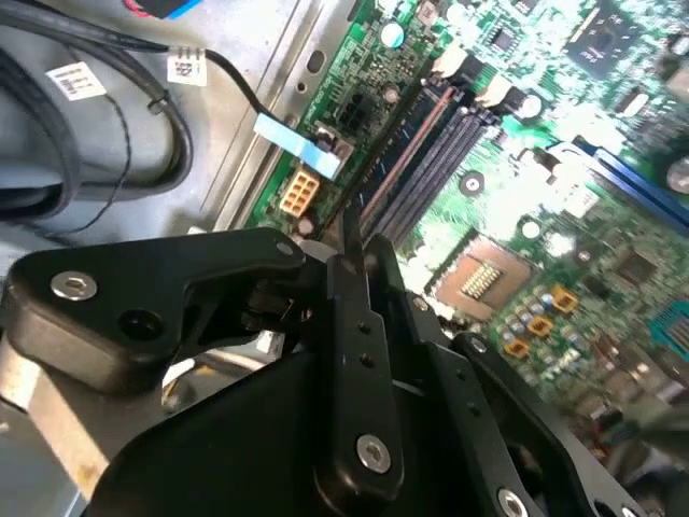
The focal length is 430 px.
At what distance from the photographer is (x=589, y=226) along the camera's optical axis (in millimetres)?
206

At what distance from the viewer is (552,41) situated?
0.164 m

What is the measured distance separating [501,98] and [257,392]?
139 mm

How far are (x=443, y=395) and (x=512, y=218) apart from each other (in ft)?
0.465

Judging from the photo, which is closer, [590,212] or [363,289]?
[363,289]

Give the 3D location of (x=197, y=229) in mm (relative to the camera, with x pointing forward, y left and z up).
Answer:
(201, 69, 13)

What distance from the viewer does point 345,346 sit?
3.26 inches

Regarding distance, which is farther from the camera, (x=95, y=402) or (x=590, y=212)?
(x=590, y=212)

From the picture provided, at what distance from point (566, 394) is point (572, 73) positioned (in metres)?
0.193

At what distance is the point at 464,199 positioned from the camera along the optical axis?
0.643 feet

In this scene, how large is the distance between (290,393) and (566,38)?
6.68 inches

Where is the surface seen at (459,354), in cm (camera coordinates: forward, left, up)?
(10.9, -3.0, -2.5)

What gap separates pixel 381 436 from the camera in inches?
2.59

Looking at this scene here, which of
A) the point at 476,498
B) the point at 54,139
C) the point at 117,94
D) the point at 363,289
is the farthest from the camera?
the point at 117,94

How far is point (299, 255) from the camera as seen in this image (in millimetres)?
114

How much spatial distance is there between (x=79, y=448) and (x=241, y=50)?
0.160 metres

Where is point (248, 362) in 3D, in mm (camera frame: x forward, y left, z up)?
(248, 56, -61)

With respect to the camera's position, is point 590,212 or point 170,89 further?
point 590,212

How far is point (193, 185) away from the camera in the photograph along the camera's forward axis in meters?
0.202

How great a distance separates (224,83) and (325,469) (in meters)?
0.166

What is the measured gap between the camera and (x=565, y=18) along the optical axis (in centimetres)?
16.0

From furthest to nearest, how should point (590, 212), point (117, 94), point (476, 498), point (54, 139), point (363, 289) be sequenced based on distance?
point (590, 212) → point (117, 94) → point (54, 139) → point (363, 289) → point (476, 498)

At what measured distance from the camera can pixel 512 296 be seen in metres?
0.225
